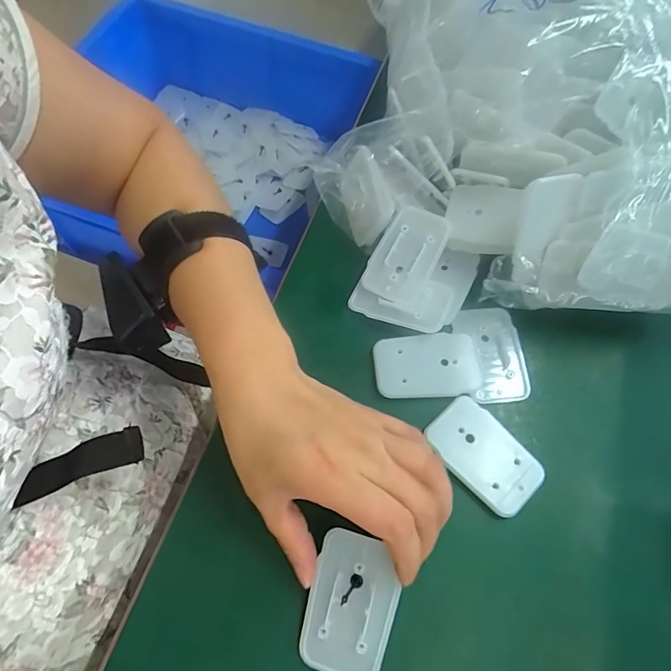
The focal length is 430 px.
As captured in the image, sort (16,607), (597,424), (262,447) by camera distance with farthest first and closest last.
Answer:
(597,424), (16,607), (262,447)

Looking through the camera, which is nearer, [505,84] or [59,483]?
[59,483]

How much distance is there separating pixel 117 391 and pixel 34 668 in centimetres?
16.8

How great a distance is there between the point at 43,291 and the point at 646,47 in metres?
0.35

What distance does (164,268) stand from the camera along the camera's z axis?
26.4cm

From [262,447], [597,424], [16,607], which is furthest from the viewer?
[597,424]

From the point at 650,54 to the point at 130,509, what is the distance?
0.43m

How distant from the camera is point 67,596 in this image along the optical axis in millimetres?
258

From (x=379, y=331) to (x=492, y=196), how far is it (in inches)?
4.81

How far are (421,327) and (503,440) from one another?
89 mm

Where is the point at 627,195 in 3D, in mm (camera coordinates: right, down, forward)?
(170, -81, 253)

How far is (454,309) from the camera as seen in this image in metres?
0.30

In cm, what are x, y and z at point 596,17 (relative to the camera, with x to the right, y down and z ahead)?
(15.8, -19.2, 26.2)

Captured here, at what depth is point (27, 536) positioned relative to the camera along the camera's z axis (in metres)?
0.25

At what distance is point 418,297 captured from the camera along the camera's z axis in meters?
0.30

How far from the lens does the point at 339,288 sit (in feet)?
1.05

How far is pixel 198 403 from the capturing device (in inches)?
15.77

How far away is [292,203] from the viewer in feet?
2.16

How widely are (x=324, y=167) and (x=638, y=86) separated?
0.20 meters

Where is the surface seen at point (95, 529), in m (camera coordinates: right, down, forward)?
(-0.151, 0.122, 0.273)

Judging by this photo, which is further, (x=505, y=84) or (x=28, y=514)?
(x=505, y=84)

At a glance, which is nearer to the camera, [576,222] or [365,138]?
[576,222]

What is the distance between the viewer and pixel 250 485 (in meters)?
0.23
